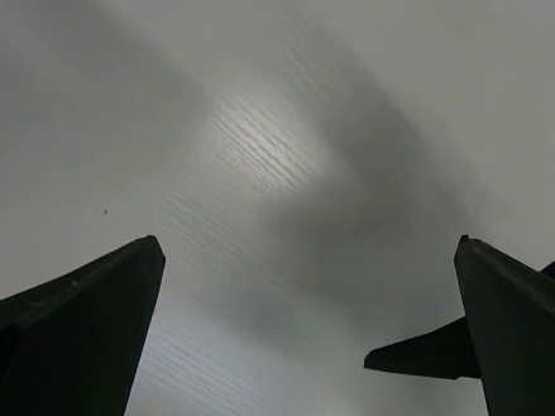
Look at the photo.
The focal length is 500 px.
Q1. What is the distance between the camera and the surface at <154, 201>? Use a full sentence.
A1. In camera coordinates, the surface at <154, 201> has a depth of 29.4 centimeters.

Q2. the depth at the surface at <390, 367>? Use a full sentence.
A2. The distance from the camera to the surface at <390, 367> is 28.8 centimeters.

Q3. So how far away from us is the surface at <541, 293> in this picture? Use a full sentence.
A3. Looking through the camera, the surface at <541, 293> is about 9.1 centimeters away.

